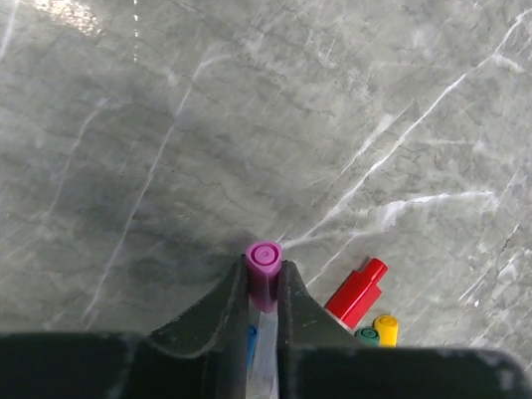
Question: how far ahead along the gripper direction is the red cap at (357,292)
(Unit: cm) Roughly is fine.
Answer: 1 centimeter

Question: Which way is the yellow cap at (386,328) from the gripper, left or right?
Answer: right

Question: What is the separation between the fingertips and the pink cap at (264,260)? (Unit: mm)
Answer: 19 millimeters

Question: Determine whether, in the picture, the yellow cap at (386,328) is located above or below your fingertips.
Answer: below

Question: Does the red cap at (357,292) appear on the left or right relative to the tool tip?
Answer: right

